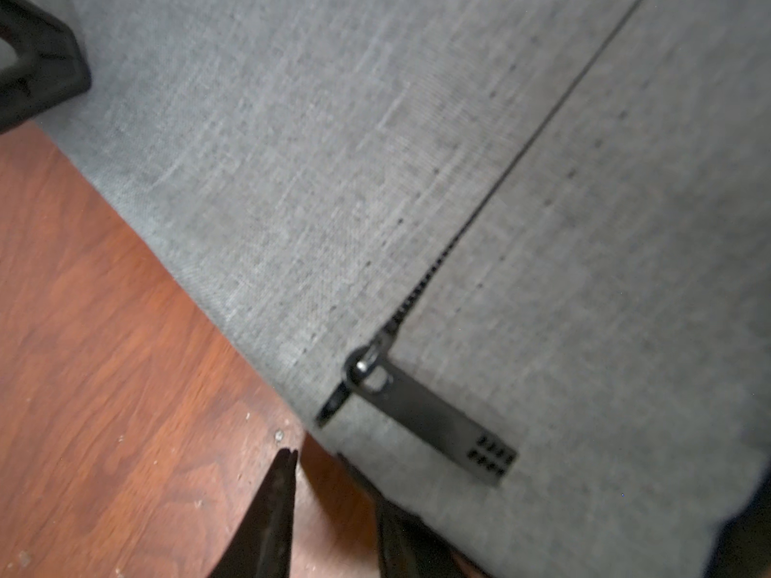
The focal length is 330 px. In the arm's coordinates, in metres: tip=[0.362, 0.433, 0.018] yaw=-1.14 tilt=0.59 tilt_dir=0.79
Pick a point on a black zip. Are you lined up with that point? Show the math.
Black zip: at (517, 157)
Where the gripper would land: (347, 465)
Gap right in the image ~ 0.043 m
Gap up in the image ~ 0.075 m
Image right, in the arm's axes = (cos(yaw), sin(yaw)) = (cos(-1.14), sin(-1.14)) = (0.418, -0.909)
Image up, in the arm's axes = (-sin(yaw), cos(yaw)) = (0.909, 0.418)
Move = gap right * image right + gap up * image up = 0.043 * (0.418, -0.909) + 0.075 * (0.909, 0.418) = (0.086, -0.008) m
New position = tip + move = (0.362, 0.433) + (0.086, -0.008) = (0.448, 0.425) m
Distance to move = sqrt(0.086**2 + (-0.008)**2) = 0.086 m
Lined up (within 0.02 m)? 0.086 >= 0.02, so no
